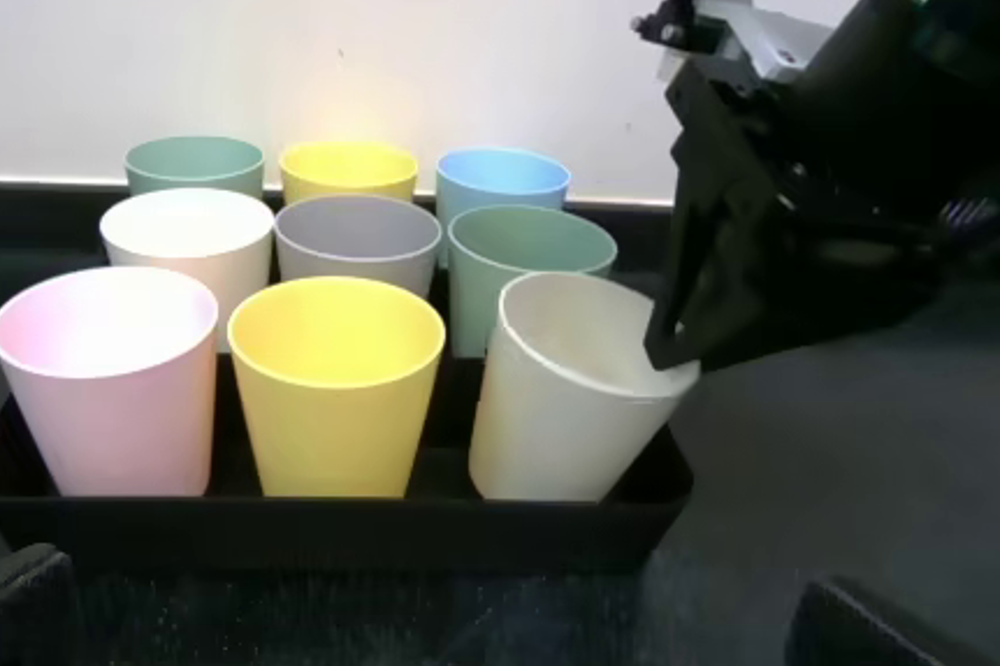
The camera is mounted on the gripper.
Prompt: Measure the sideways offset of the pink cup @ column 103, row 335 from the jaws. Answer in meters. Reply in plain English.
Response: Approximately 0.125 m to the left.

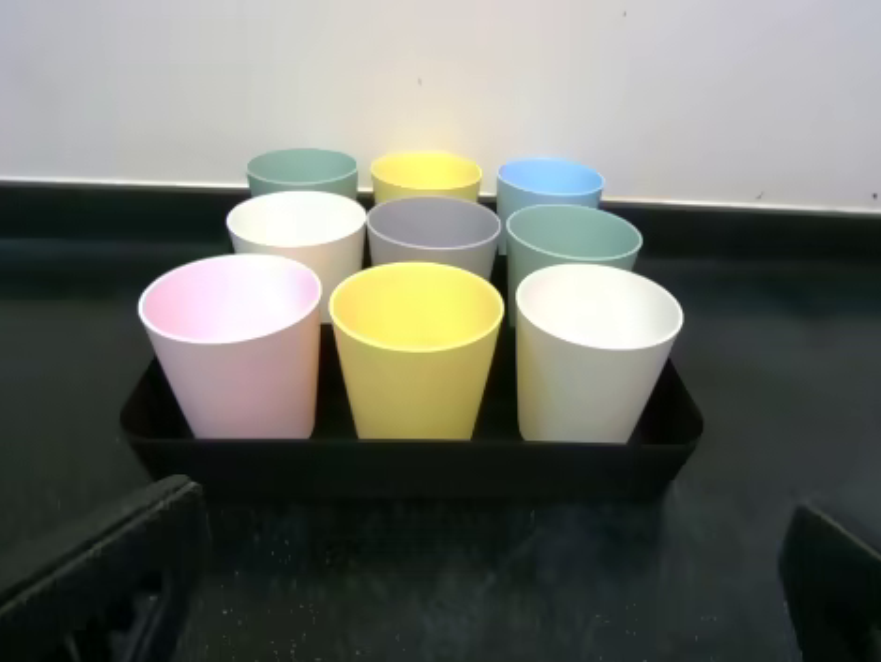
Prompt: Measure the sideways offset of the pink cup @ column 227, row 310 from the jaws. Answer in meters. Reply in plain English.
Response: Approximately 0.125 m to the left.

